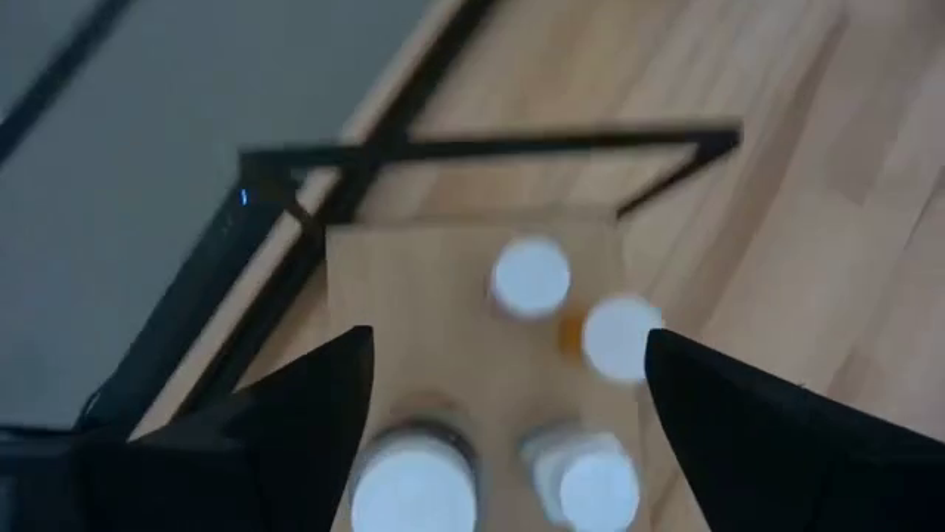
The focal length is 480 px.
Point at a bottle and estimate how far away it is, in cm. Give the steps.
Pixel: (579, 463)
Edges: (539, 496), (631, 460)
Span in pixels = √((631 - 539)² + (496 - 460)²) = 99 px
Real span ≈ 4.9 cm
Depth = focal length · real span / span in pixels = 480 · 4.9 / 99 = 23.8 cm
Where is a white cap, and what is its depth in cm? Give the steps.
Pixel: (415, 489)
Edges: (358, 483), (474, 483)
Span in pixels = 474 - 358 = 116 px
Real span ≈ 4.6 cm
Depth = focal length · real span / span in pixels = 480 · 4.6 / 116 = 19.0 cm
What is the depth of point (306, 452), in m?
0.071
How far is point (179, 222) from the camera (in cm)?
36.6
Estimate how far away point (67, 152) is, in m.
0.368
